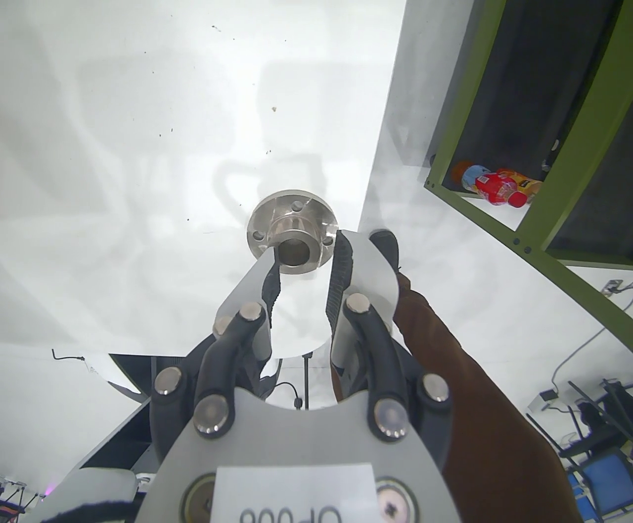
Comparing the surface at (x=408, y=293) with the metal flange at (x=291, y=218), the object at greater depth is the surface at (x=408, y=293).
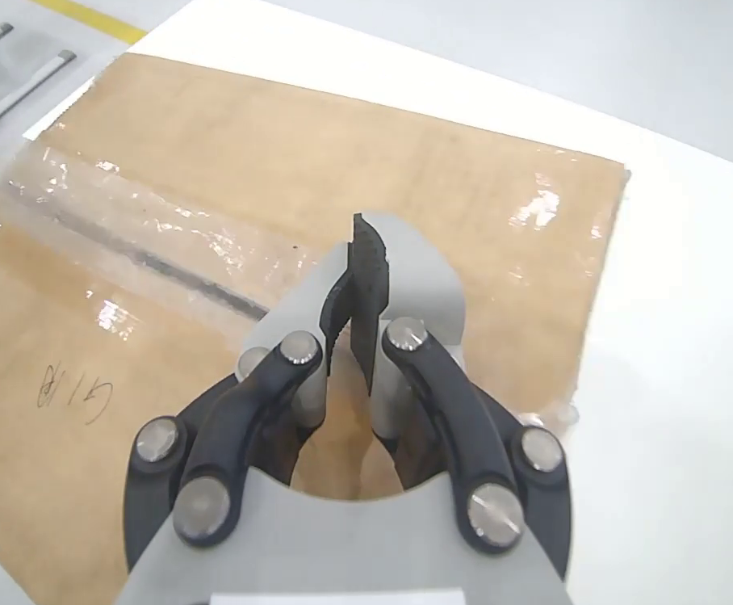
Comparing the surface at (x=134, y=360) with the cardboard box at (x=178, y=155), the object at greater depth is the cardboard box at (x=178, y=155).
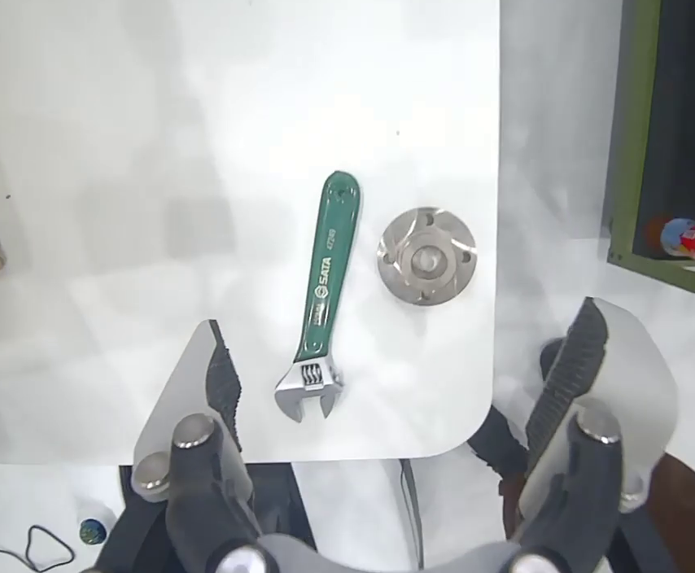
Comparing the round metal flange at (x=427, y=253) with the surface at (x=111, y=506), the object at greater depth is the surface at (x=111, y=506).
